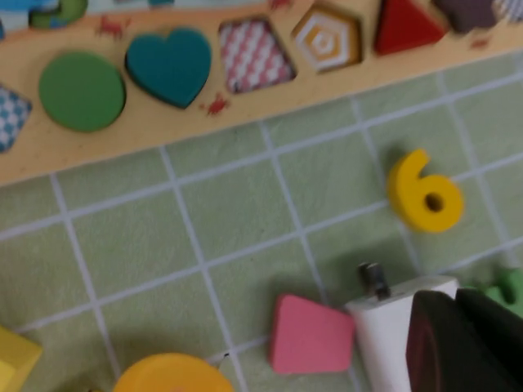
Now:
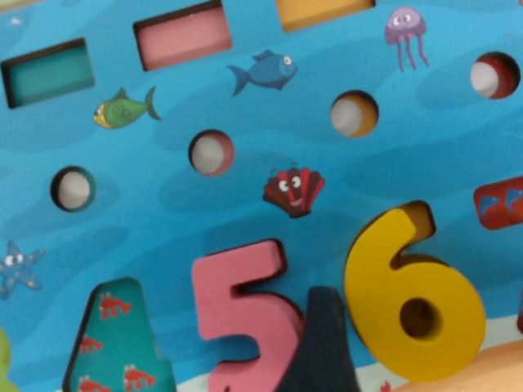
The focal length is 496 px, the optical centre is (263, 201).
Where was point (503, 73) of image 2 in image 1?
out of view
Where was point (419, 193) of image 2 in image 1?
out of view
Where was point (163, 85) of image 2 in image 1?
out of view
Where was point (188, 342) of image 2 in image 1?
out of view
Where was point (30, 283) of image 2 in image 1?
out of view
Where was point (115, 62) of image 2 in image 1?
out of view
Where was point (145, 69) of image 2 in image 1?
out of view
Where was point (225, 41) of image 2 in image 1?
out of view
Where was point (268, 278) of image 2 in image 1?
out of view
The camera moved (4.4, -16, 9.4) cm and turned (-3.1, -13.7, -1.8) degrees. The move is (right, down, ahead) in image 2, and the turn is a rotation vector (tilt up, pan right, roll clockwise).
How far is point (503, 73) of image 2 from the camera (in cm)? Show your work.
Same point in image 1: out of view, so can't triangulate
Depth ≈ 13.2 cm
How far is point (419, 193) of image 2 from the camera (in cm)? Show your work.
Same point in image 1: out of view, so can't triangulate
Depth ≈ 12.9 cm
